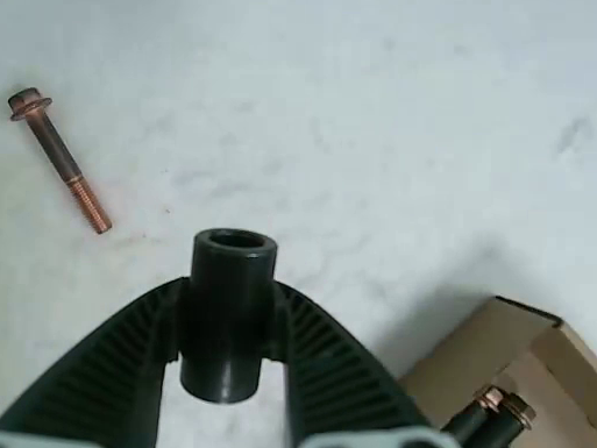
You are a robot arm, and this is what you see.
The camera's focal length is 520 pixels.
What's the black sleeve at x=231, y=307's width? Answer in a sentence. Answer: For the black sleeve at x=231, y=307, the width is 24 millimeters.
Guess the length of the black sleeve at x=231, y=307. Answer in a sentence. Answer: From one end to the other, the black sleeve at x=231, y=307 is roughly 42 millimeters.
I'm trying to tell which is farther from the camera, the bolt at x=58, y=158 or the black sleeve at x=231, y=307. Answer in a sentence. Answer: In terms of distance to the camera, between the bolt at x=58, y=158 and the black sleeve at x=231, y=307 the larger belongs to the bolt.
